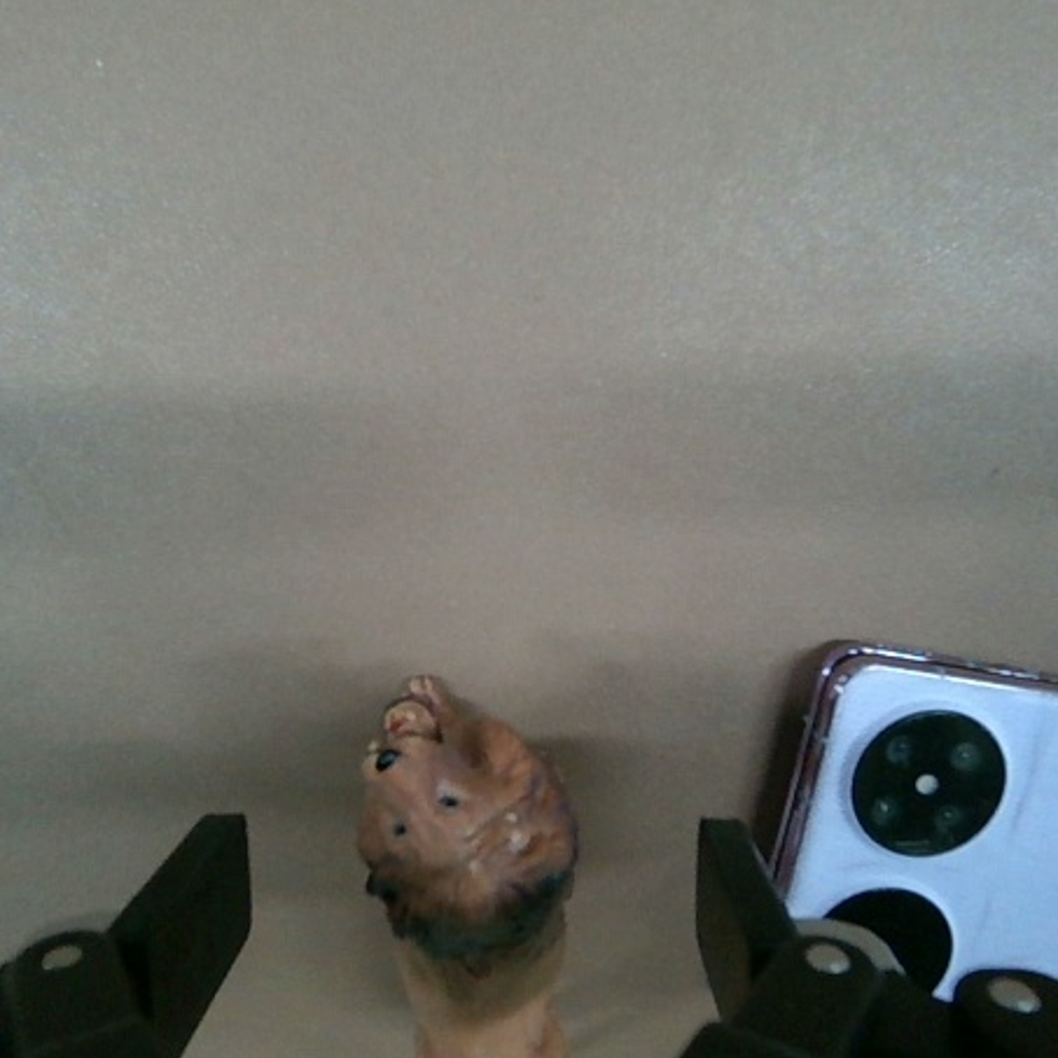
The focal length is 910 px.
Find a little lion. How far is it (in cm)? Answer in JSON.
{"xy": [468, 827], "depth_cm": 12.5}
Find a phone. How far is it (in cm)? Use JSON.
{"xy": [977, 827], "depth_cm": 18.5}
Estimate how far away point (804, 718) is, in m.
0.196
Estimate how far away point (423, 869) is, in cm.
12.4
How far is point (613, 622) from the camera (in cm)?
19.1
